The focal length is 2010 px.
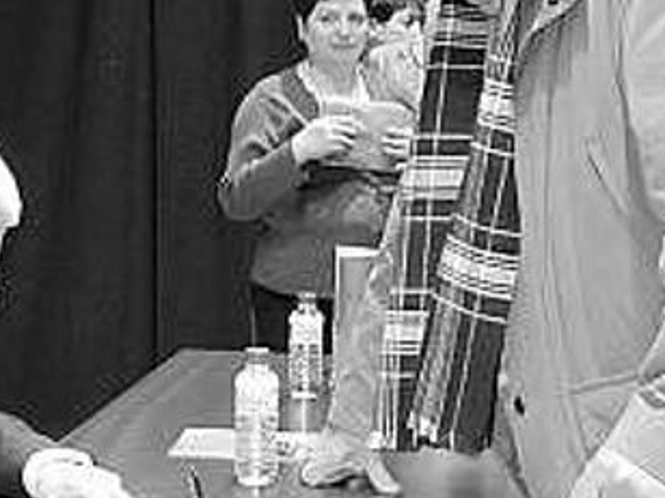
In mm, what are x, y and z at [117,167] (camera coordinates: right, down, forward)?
(-663, -253, 6191)

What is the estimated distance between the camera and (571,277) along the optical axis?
174 centimetres

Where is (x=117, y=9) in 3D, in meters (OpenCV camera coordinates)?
(-0.66, -0.73, 6.15)

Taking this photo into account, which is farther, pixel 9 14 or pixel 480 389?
pixel 9 14

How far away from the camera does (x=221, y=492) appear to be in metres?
2.44

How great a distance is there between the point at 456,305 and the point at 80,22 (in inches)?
176

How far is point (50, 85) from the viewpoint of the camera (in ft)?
20.5

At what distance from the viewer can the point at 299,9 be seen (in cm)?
395

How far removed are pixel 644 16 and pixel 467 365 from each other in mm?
395

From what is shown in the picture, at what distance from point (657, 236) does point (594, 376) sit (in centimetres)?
13

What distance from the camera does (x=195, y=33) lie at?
6.15 m

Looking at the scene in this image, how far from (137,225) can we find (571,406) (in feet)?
14.9

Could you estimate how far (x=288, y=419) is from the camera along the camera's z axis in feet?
9.63

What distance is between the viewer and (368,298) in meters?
2.45

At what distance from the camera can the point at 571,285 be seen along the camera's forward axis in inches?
68.5

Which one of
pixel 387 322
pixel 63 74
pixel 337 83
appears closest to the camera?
pixel 387 322

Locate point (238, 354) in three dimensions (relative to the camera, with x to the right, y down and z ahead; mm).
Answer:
(-175, 197, 3737)

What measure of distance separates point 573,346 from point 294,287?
208 cm

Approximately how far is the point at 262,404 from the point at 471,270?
26.7 inches

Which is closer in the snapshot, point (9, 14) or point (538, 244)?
point (538, 244)

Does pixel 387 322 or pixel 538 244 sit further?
pixel 387 322

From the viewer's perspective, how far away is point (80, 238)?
6264mm

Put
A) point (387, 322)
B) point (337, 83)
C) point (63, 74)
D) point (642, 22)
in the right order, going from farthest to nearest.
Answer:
1. point (63, 74)
2. point (337, 83)
3. point (387, 322)
4. point (642, 22)
